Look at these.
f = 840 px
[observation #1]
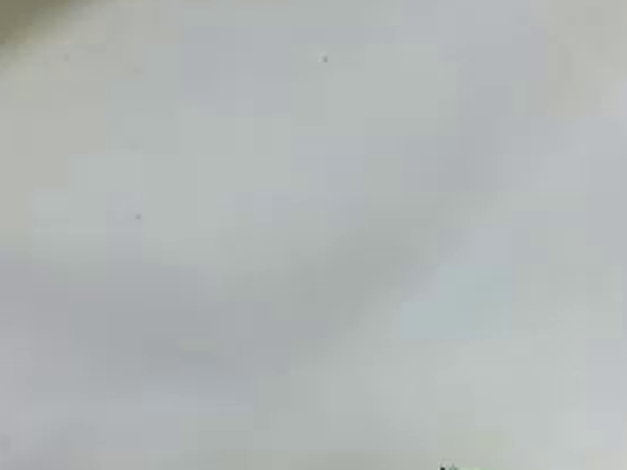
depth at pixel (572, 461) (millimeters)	233
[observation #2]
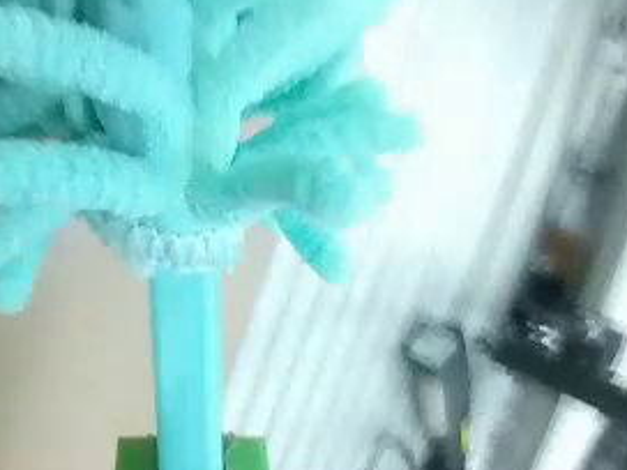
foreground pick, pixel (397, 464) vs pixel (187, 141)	pixel (187, 141)
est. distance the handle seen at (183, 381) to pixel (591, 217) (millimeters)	657
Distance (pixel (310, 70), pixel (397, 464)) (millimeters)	618
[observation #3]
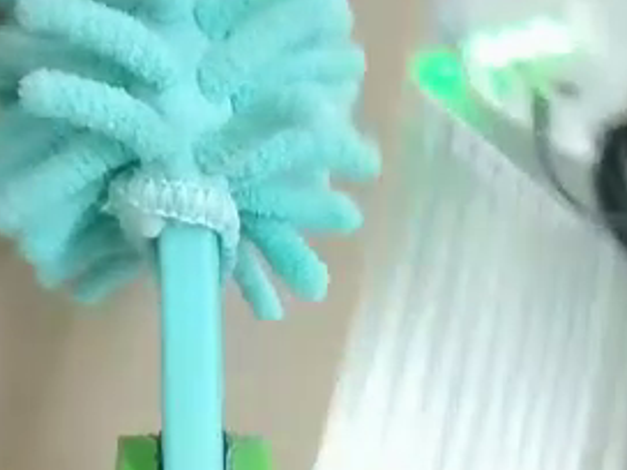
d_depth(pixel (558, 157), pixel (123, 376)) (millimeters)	412
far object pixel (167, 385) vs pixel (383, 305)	pixel (383, 305)
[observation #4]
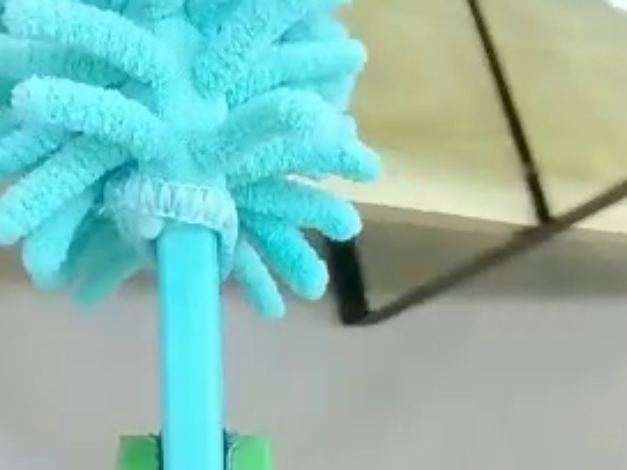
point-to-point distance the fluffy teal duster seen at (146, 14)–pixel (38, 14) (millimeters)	20
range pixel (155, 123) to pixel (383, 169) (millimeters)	245
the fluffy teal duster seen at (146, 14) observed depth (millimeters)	132
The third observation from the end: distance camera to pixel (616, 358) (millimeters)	708
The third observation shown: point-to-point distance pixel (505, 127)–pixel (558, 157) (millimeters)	72
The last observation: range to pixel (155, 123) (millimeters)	127
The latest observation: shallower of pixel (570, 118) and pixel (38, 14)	pixel (38, 14)
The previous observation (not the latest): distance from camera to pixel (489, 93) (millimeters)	597
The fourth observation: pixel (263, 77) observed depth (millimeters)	141
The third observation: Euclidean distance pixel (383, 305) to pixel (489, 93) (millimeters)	184
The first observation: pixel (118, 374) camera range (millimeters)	231
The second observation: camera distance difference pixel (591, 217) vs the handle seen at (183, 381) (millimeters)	598
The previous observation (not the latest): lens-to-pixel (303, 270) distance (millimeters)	160
